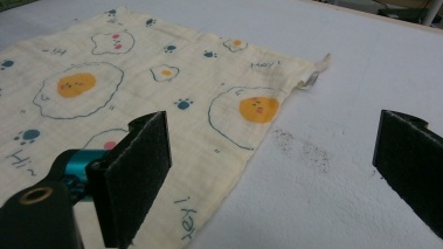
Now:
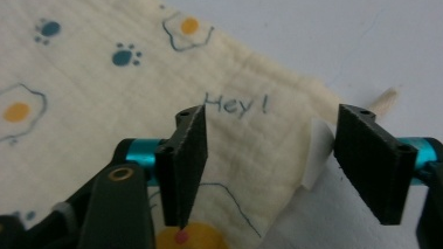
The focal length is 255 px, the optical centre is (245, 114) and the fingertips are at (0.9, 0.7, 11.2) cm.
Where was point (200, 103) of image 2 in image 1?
[249, 65]
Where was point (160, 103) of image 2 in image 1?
[231, 67]
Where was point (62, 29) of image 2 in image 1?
[176, 47]
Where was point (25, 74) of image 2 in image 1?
[164, 61]
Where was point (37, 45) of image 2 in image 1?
[166, 53]
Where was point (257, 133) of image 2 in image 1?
[278, 70]
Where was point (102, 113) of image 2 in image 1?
[206, 71]
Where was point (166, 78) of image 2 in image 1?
[231, 60]
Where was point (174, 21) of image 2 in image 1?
[229, 42]
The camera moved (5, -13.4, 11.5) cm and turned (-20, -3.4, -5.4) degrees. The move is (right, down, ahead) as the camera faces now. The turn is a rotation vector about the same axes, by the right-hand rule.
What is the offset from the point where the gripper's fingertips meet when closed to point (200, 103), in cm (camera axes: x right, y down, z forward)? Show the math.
Match in image 1: (249, 65)
Lens distortion: small
With the camera's turn undone = (249, 65) rotated by (20, 3.4, 5.4) degrees = (276, -37)
Shift in y = -37 - 103 = -140 px
Pixels from centre = -37 - 114 = -151 px
Depth = (focal length · move down - pixels from centre · move ahead) / shift = (255 · (-13.4) - (-151) · 11.5) / (-140) = (-3417 - (-1736.5)) / (-140) = -1680.5 / (-140) = 12.0 cm
Right of the camera = (x - centre x) · depth / focal length = (200 - 245) · 12.0 / 255 = -2.1 cm
Down from the camera = (y - centre y) · depth / focal length = (103 - 114) · 12.0 / 255 = -0.5 cm
From the fingertips = (right, down, depth) - fingertips = (-2.1, -0.5, 12.0) - (0.9, 0.7, 11.2) = (-3.0, -1.2, 0.8) cm
Between the fingers? maybe
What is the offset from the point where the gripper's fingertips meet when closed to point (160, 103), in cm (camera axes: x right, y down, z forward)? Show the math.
Match in image 1: (231, 67)
Lens distortion: small
With the camera's turn undone = (231, 67) rotated by (20, 3.4, 5.4) degrees = (255, -36)
Shift in y = -36 - 103 = -139 px
Pixels from centre = -36 - 114 = -150 px
Depth = (focal length · move down - pixels from centre · move ahead) / shift = (255 · (-13.4) - (-150) · 11.5) / (-139) = (-3417 - (-1725)) / (-139) = -1692 / (-139) = 12.2 cm
Right of the camera = (x - centre x) · depth / focal length = (160 - 245) · 12.2 / 255 = -4.1 cm
Down from the camera = (y - centre y) · depth / focal length = (103 - 114) · 12.2 / 255 = -0.5 cm
From the fingertips = (right, down, depth) - fingertips = (-4.1, -0.5, 12.2) - (0.9, 0.7, 11.2) = (-5.0, -1.2, 1.0) cm
Between the fingers? maybe
